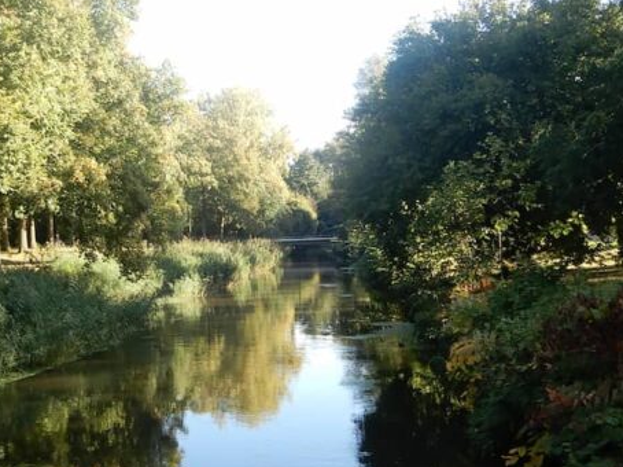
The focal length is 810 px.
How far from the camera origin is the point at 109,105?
99.4 ft

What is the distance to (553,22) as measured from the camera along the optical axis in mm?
21940

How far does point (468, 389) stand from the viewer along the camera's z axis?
45.8ft

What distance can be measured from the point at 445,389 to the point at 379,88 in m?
15.1

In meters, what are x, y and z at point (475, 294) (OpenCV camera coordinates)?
(3.45, 1.31, 17.45)

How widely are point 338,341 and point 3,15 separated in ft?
42.2

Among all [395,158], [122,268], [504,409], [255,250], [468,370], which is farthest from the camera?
[255,250]

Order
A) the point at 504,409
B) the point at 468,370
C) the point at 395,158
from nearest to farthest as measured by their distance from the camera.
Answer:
the point at 504,409, the point at 468,370, the point at 395,158

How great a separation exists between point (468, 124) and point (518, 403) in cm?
1375

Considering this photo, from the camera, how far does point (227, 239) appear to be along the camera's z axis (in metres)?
75.0

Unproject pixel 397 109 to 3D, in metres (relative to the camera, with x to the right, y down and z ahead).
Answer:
(2.64, -3.86, 25.77)

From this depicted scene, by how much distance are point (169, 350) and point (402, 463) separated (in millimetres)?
12306

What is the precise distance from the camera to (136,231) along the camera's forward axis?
30.6m

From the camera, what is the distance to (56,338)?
2012cm

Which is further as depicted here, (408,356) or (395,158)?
(395,158)

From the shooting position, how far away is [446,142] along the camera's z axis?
22.9m

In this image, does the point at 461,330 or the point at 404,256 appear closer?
the point at 461,330

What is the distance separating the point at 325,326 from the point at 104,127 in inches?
424

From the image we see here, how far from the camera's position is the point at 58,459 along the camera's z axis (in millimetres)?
11040

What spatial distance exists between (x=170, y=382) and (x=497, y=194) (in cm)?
985

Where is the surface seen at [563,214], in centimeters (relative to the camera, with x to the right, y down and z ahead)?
(571, -40, 1896)

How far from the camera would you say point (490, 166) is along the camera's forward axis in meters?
20.3
